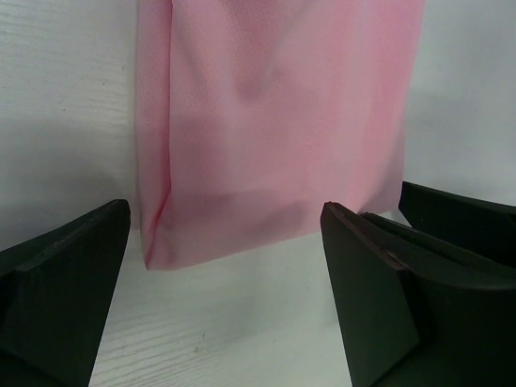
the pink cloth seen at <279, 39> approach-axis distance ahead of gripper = 50 millimeters
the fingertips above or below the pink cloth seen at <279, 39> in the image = Below
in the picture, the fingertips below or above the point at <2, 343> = Above
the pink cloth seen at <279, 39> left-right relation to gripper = Right
